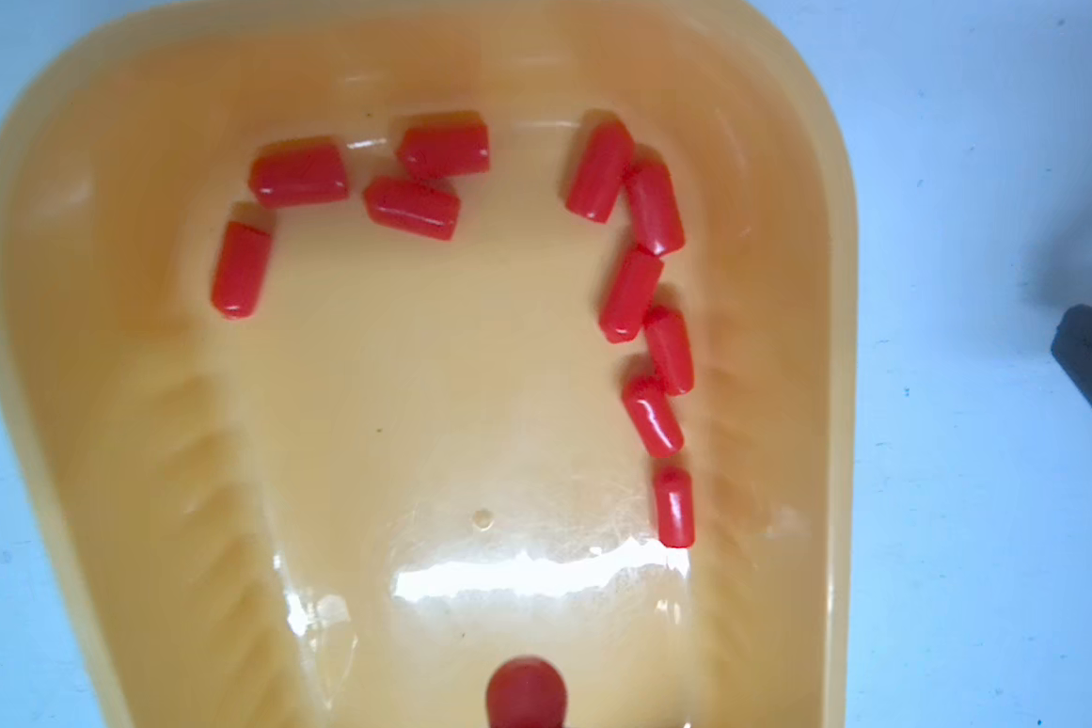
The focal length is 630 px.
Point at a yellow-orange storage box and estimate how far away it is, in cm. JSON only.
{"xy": [97, 455], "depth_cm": 13.5}
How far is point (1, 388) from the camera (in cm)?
11.7
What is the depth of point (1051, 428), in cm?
20.2
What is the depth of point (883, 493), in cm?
20.5
